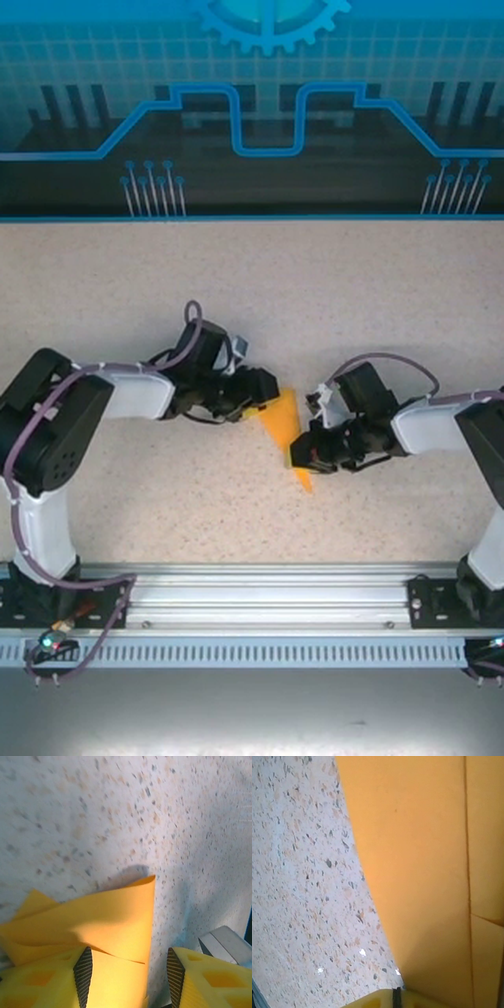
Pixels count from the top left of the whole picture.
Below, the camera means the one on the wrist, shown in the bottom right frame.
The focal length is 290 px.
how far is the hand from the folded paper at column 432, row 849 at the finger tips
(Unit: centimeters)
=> That's about 5.4cm.
